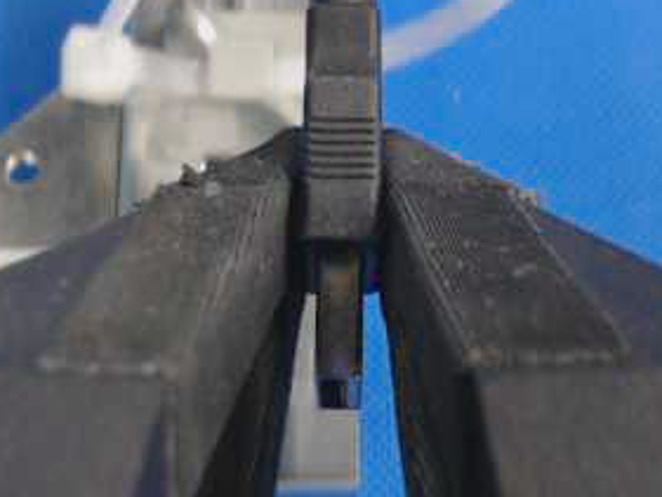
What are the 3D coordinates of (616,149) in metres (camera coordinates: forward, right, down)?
(0.227, 0.043, -0.015)

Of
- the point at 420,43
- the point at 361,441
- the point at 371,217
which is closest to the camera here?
the point at 371,217

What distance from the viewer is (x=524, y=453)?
0.233ft

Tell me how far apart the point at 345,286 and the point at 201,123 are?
0.053 meters

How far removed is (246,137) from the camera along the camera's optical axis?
7.40 inches

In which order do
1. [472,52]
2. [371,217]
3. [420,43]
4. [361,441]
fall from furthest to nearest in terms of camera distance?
[472,52] → [361,441] → [420,43] → [371,217]

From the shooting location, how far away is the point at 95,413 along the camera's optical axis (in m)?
0.073

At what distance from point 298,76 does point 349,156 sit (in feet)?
0.156

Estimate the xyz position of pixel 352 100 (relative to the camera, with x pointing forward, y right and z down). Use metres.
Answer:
(0.146, 0.002, -0.014)

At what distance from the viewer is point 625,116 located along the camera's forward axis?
229 mm

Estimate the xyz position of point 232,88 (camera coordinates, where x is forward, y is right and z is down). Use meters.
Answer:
(0.187, -0.012, -0.020)

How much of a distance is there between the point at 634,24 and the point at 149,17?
83mm

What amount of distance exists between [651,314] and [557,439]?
0.018 meters

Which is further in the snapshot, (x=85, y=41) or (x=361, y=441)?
(x=361, y=441)

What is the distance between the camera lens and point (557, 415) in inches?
2.88

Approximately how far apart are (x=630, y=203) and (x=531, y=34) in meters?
0.031

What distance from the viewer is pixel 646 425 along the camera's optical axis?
2.85 inches

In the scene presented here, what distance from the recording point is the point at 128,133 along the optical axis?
0.623 feet

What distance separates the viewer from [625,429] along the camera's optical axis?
0.072m

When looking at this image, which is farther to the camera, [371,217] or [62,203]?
[62,203]

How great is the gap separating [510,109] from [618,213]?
0.074ft

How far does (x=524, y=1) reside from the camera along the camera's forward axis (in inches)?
9.26
